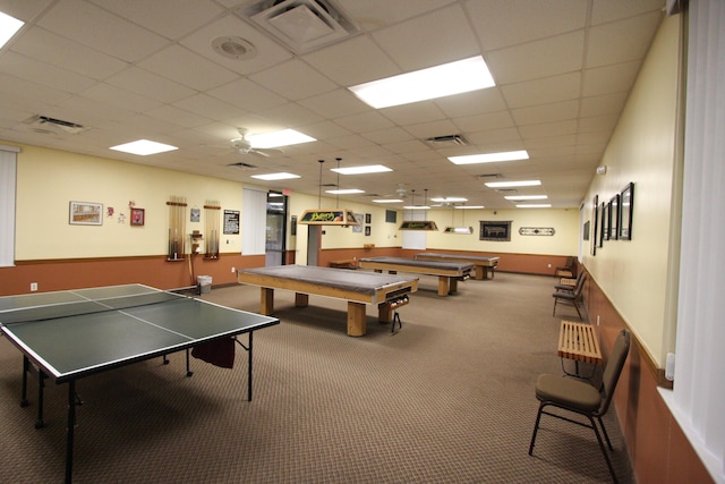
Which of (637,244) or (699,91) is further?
(637,244)

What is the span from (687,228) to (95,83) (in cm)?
458

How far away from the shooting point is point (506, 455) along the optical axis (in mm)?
2400

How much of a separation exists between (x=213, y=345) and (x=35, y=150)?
5502 mm

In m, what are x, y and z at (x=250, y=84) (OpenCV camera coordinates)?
(-1.04, -1.47, 3.06)

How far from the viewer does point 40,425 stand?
101 inches

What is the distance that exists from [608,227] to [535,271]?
1134 centimetres

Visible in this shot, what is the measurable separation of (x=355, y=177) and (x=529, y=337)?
195 inches

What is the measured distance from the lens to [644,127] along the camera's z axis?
2418 mm

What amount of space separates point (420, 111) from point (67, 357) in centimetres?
363

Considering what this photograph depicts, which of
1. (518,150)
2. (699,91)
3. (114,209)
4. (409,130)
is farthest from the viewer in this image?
(114,209)

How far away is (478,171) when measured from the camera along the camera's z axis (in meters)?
6.69

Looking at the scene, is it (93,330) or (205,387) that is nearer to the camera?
(93,330)

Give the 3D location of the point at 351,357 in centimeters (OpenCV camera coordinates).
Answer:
(-14, 149, 421)

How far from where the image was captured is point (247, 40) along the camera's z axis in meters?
2.33

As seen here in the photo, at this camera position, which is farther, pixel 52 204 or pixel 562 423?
pixel 52 204

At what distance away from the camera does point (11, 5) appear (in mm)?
2027

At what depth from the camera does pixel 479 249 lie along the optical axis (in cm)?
1542

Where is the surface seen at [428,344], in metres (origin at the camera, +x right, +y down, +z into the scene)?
(0.97, 1.50, 4.82)

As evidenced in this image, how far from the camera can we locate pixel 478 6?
6.32 feet

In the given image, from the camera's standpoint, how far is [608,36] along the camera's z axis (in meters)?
2.19

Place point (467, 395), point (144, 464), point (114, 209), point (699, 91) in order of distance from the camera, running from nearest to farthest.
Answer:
point (699, 91)
point (144, 464)
point (467, 395)
point (114, 209)

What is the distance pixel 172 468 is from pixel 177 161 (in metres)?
5.98
